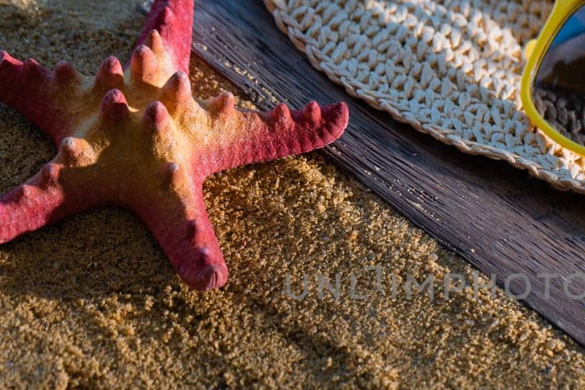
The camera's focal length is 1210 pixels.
Tell me how long the starfish arm at [270, 133] is, end to end. [inches]
1.6 in
In the actual world, the starfish arm at [270, 133] is how far from the red starfish at [135, 138] (inches)?
1.5 in
